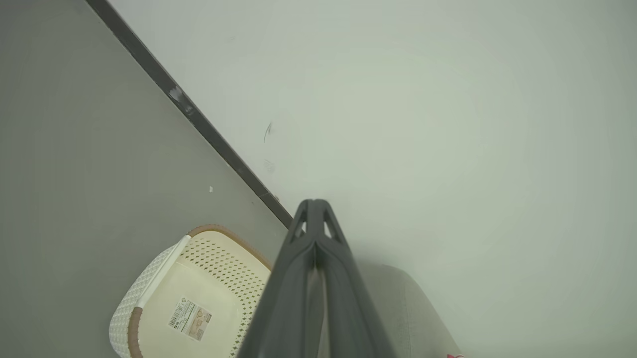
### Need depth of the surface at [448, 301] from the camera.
Somewhere near 86.5 cm.

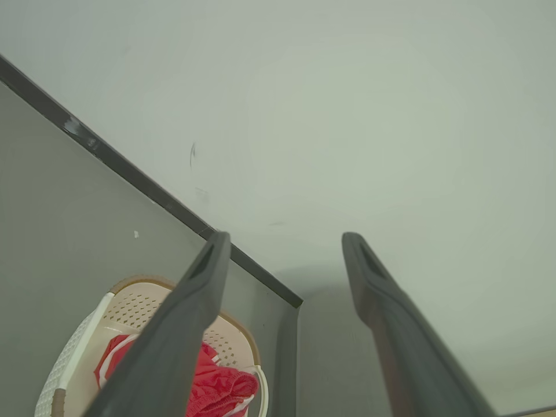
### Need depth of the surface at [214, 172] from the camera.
Somewhere near 62.3 cm.

